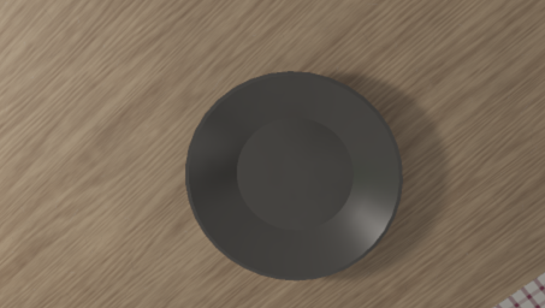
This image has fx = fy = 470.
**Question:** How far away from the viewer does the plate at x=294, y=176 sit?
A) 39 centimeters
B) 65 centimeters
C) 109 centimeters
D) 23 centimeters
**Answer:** A

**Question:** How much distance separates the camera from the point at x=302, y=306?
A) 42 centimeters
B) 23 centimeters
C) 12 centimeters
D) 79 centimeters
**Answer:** A

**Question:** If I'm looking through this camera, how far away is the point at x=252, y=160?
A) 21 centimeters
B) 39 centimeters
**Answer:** B

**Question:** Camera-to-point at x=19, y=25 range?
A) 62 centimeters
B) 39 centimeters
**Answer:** B

